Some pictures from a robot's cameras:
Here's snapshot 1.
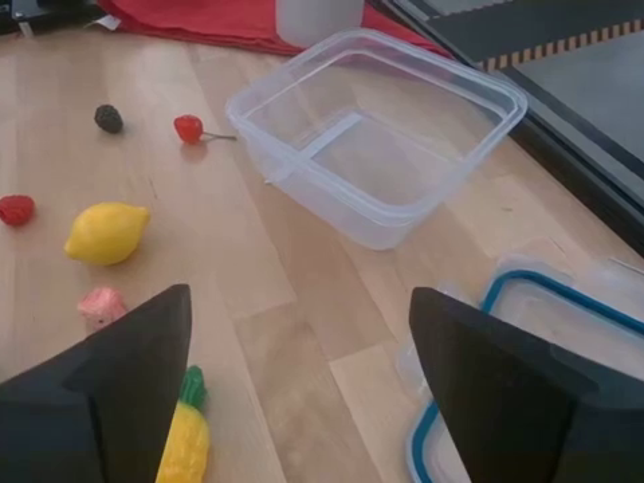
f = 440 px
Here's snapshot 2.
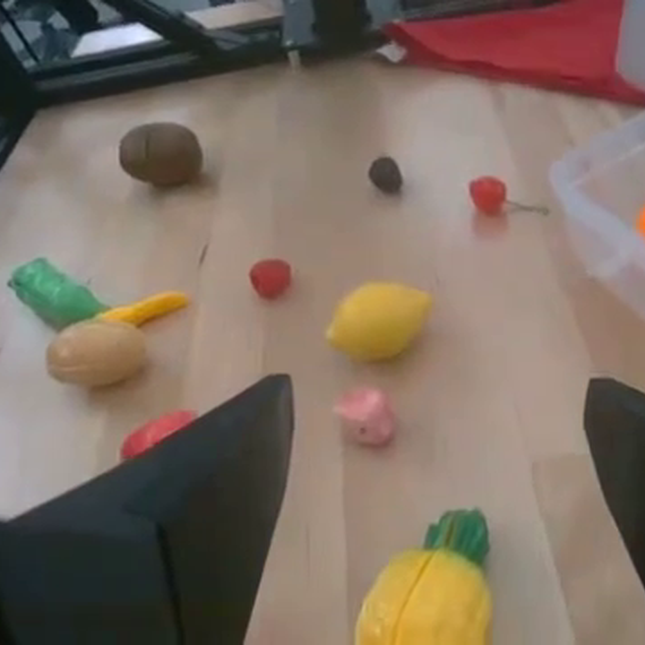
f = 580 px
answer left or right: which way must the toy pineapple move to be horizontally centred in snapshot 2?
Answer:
left
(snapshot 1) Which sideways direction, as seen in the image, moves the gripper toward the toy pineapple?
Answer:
left
